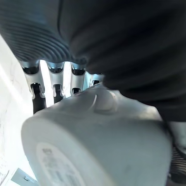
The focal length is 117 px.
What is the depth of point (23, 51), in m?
0.09
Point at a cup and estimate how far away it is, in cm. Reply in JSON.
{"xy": [102, 147], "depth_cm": 6.3}
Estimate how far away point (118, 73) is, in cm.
6.2
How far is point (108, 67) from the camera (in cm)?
6.2
